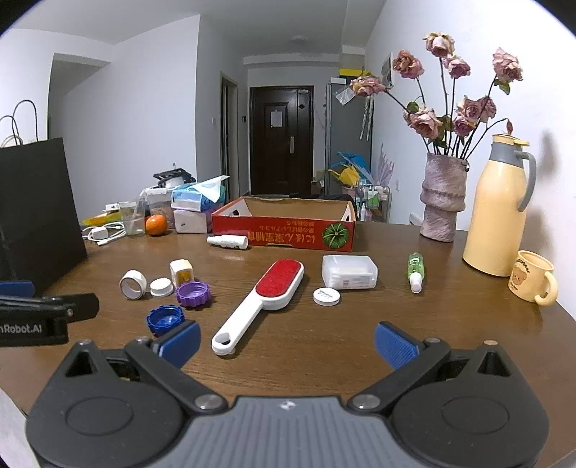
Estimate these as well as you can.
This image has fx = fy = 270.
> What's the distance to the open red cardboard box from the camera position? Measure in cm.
59.4 centimeters
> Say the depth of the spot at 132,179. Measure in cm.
283.6 centimeters
